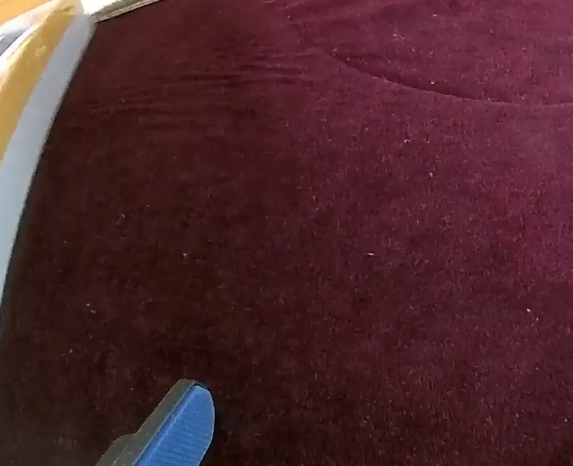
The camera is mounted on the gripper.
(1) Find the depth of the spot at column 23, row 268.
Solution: ~16.2 cm
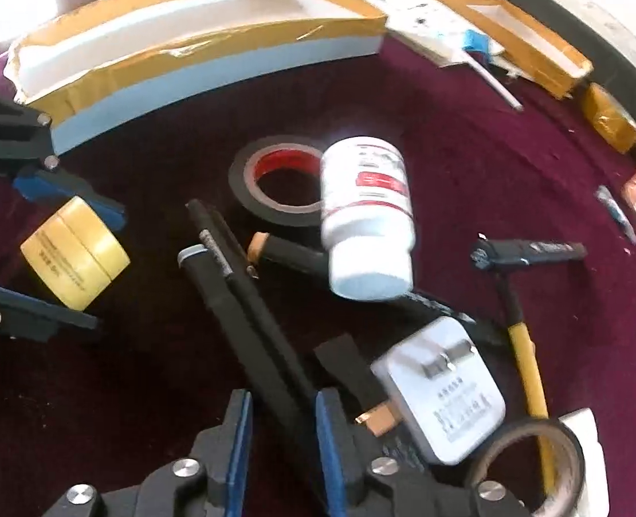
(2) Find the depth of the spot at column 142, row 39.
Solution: ~23.9 cm
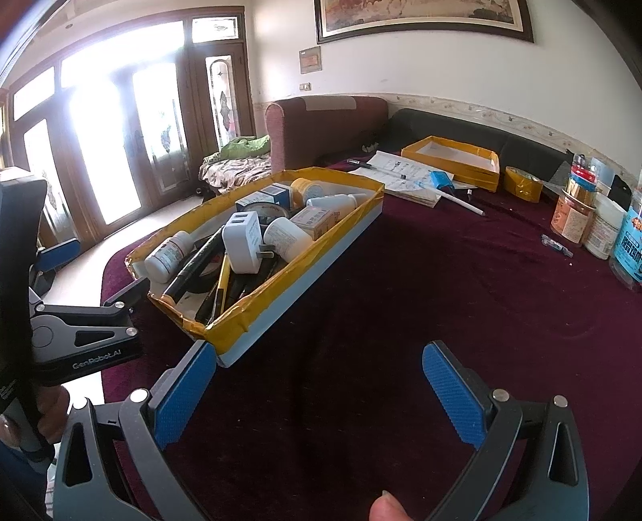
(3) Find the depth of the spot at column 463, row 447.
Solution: ~10.4 cm
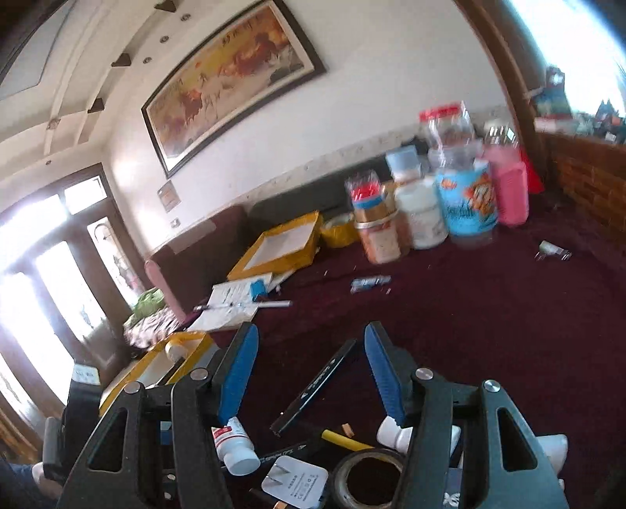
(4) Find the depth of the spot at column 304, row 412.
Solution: ~21.7 cm
